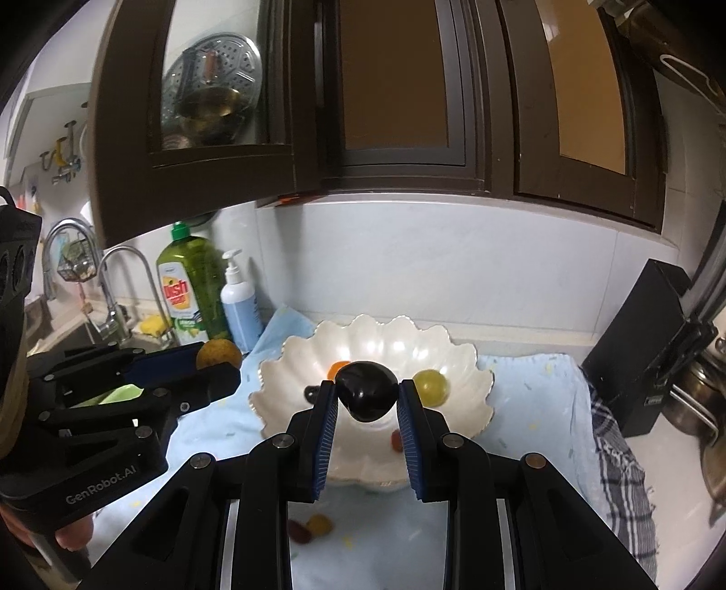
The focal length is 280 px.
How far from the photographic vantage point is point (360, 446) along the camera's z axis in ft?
0.972

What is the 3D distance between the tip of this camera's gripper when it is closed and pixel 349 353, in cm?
30.3

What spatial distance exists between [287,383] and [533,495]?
1.133 ft

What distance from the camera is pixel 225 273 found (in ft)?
1.374

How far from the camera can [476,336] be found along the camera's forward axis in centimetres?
42.3

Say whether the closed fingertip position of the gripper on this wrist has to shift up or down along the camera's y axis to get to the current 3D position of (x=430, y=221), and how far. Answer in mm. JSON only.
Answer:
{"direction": "up", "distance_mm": 162}

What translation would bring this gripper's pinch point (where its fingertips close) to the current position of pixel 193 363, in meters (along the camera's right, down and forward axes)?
(-0.103, -0.006, 0.011)

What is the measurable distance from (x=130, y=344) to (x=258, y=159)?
2.002 feet

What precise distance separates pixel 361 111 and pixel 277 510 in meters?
0.580

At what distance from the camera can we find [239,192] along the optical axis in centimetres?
28.2

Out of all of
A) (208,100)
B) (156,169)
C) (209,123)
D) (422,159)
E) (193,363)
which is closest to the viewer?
(193,363)

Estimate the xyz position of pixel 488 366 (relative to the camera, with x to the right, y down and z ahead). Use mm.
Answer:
(190, 85, 403)

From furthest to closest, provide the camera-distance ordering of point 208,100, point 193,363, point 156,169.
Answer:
point 208,100 > point 156,169 > point 193,363

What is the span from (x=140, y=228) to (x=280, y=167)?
0.209 m

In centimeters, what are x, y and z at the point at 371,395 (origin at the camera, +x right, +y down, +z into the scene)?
(0.2, 3.3, 11.0)

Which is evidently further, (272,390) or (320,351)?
(320,351)

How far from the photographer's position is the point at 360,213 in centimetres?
38.5

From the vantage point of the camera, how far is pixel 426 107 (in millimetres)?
410

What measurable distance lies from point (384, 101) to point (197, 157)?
0.377 m

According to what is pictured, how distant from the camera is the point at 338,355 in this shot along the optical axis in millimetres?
426

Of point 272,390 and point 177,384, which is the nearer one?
point 177,384

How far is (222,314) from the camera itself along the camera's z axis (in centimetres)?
43.7

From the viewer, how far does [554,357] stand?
36.1 centimetres

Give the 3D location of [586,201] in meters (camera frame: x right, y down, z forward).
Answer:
(0.373, -0.189, 0.339)

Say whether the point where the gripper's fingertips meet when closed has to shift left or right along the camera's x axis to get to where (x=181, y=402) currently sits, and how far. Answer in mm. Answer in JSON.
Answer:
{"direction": "left", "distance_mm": 84}

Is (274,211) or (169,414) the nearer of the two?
(169,414)

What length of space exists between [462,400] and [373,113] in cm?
51.1
